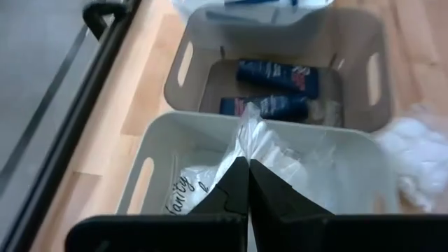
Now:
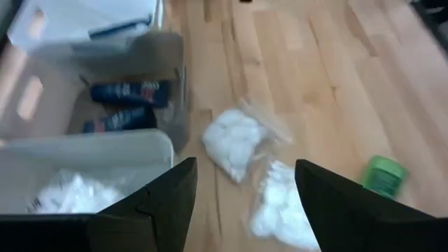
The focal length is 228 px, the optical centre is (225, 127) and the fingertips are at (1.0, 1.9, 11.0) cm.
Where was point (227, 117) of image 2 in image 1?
[409, 127]
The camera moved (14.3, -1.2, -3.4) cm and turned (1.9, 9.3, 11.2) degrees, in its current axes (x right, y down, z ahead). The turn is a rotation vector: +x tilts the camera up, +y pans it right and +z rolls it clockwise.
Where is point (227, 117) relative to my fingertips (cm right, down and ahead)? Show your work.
Same point in image 1: (409, 127)
Lens distortion: small
With the camera's turn undone = (409, 127) rotated by (-1.9, -9.3, -11.2) degrees = (352, 106)
Parallax in x = 352 - 227 = 125 px
Pixels from centre = 352 - 225 = 127 px
Depth = (focal length * move right - pixels from centre * move ahead) / parallax = (228 * 14.3 - 127 * (-3.4)) / 125 = (3260.4 - (-431.8)) / 125 = 3692.2 / 125 = 29.5 cm
Right of the camera = (x - centre x) * depth / focal length = (227 - 225) * 29.5 / 228 = 0.3 cm
Down from the camera = (y - centre y) * depth / focal length = (117 - 127) * 29.5 / 228 = -1.3 cm
Offset = (right, down, depth) - fingertips = (0.3, -1.3, 29.5) - (1.0, 1.9, 11.0) = (-0.7, -3.2, 18.5) cm
Between the fingers? no
